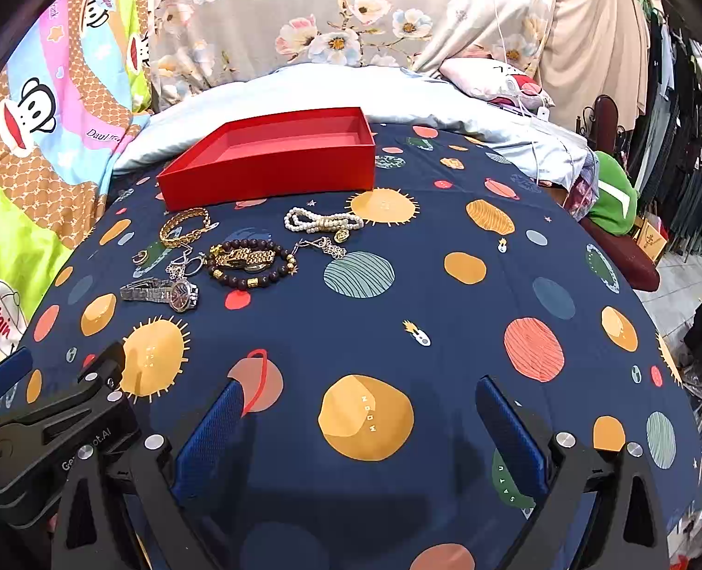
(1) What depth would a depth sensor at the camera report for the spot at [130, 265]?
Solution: About 22.4 cm
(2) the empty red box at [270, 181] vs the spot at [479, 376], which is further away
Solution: The empty red box at [270, 181]
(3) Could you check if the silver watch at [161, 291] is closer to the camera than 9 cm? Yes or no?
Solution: No
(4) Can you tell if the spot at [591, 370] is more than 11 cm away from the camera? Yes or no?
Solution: Yes
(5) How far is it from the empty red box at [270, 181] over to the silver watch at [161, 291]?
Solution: About 15.2 cm
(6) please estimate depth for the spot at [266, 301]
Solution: About 18.9 cm
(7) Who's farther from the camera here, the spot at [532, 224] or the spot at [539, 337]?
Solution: The spot at [532, 224]
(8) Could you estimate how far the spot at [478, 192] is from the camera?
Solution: About 30.0 cm
